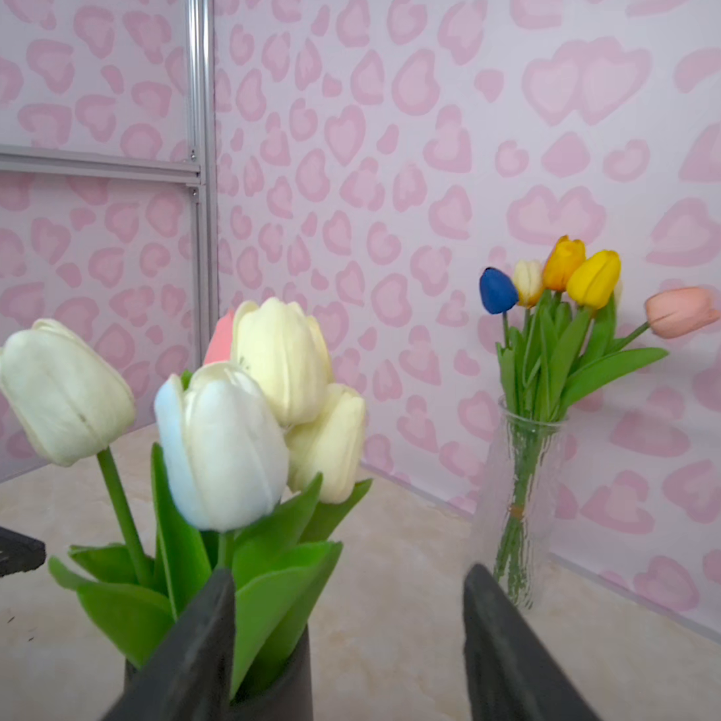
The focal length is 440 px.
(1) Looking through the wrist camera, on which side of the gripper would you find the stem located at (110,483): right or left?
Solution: left
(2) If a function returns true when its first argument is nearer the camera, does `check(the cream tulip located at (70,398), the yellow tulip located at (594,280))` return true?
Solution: yes
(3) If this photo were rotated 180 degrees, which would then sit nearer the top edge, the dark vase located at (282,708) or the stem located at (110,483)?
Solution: the dark vase
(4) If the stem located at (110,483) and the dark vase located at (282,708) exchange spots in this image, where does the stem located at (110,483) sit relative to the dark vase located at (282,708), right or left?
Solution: right
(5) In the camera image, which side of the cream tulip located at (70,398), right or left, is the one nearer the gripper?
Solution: right
